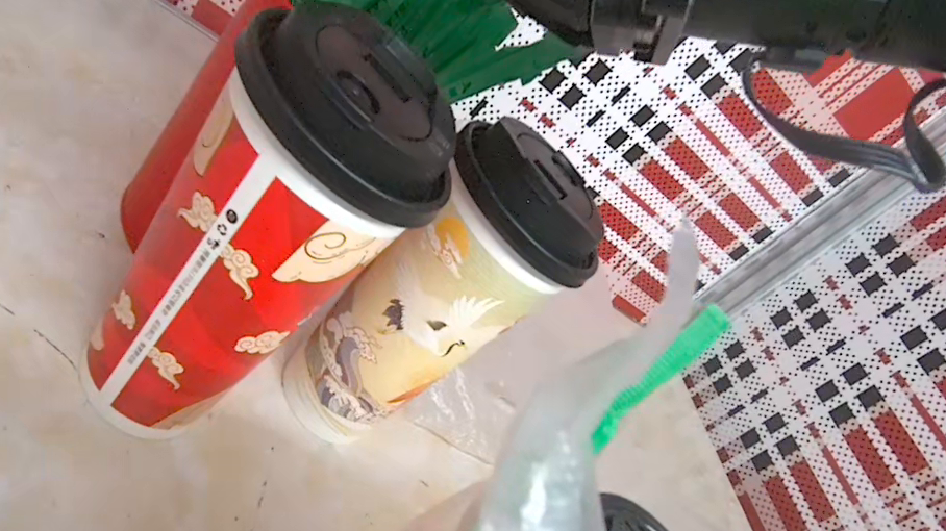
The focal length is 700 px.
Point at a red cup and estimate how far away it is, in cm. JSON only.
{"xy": [314, 168], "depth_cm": 21.5}
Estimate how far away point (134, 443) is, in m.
0.314
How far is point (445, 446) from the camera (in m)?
0.470
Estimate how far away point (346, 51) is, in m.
0.234
